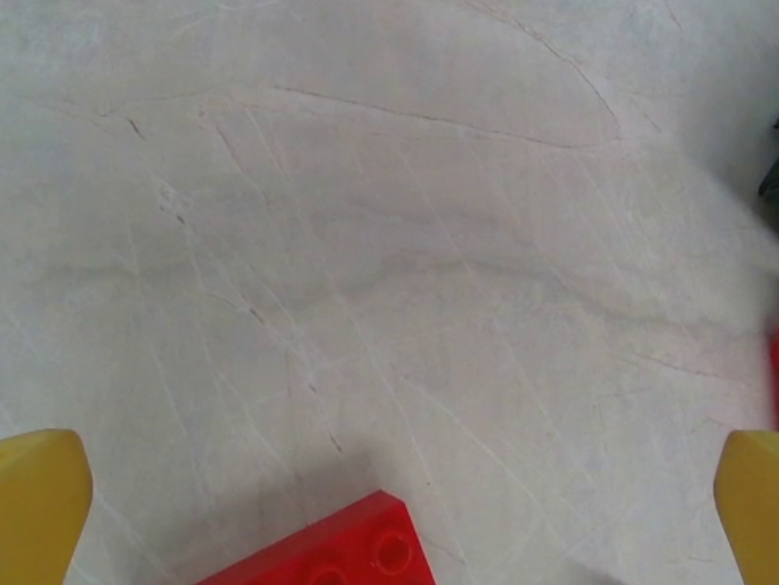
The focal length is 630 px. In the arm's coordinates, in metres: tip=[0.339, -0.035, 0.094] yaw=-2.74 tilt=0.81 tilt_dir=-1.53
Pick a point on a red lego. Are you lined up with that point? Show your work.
Red lego: at (355, 561)
Spot straight below the gripper: (300, 446)
Error right in the image ≈ 0.010 m
Error up in the image ≈ -0.024 m
Image right, in the arm's axes = (cos(yaw), sin(yaw)) = (cos(-2.74), sin(-2.74)) = (-0.920, -0.391)
Image up, in the arm's axes = (-sin(yaw), cos(yaw)) = (0.391, -0.920)
Move = error right * image right + error up * image up = 0.010 * (-0.920, -0.391) + (-0.024) * (0.391, -0.920) = (-0.019, 0.018) m
Target = tip + move = (0.339, -0.035) + (-0.019, 0.018) = (0.320, -0.017) m
Distance to move = sqrt((-0.019)^2 + 0.018^2) = 0.026 m
Lined up (within 0.02 m)? 0.026 >= 0.02, so no
